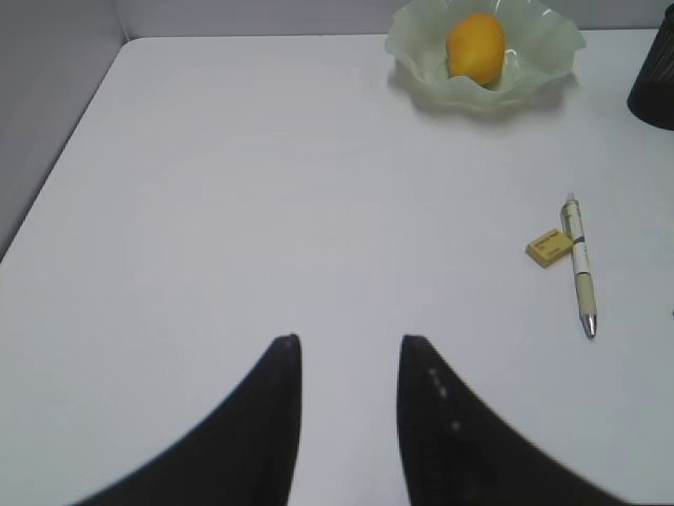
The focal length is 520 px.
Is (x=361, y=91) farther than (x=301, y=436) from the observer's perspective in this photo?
Yes

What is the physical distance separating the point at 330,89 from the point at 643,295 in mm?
386

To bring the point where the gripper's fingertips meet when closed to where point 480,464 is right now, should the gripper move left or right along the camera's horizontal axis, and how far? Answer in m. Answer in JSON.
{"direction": "right", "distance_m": 0.017}

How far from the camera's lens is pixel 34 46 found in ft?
1.65

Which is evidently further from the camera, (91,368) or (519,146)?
(519,146)

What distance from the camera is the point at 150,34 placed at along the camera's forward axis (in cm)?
69.3

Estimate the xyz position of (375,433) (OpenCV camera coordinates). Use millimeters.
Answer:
(25, 131, 343)

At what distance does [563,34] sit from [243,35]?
1.296 feet

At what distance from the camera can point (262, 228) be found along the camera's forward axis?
46.7 cm

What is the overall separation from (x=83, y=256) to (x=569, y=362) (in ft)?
1.31

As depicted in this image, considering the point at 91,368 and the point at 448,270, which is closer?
the point at 91,368

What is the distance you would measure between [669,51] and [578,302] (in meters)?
0.28

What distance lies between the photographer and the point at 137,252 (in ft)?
1.48

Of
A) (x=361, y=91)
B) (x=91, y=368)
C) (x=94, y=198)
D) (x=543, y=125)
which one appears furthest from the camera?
(x=361, y=91)

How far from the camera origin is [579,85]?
0.59m

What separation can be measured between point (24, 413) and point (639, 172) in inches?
21.75

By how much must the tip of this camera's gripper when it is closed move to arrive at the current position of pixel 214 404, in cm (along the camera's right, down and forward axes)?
(-8.7, 8.5, 24.0)

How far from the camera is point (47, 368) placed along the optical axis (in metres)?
0.38

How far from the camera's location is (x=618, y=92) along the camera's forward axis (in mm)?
584

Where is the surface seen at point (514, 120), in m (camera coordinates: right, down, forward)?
(0.189, -0.122, 0.556)

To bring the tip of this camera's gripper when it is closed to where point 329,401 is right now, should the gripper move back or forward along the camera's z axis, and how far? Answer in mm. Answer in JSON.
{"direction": "forward", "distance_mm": 238}

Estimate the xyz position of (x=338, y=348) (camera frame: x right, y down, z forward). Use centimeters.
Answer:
(0.1, 8.4, 38.5)

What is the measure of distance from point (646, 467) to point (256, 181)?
382mm

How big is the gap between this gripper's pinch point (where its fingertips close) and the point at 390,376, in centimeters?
26.0

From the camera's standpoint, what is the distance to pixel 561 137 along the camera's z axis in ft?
1.76

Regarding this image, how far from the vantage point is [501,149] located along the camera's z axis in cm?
52.7

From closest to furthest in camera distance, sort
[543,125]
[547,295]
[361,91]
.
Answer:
1. [547,295]
2. [543,125]
3. [361,91]
